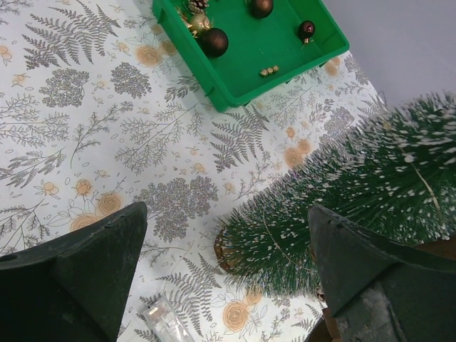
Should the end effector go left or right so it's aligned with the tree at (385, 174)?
Right
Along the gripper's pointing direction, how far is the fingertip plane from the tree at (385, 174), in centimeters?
1.2 cm
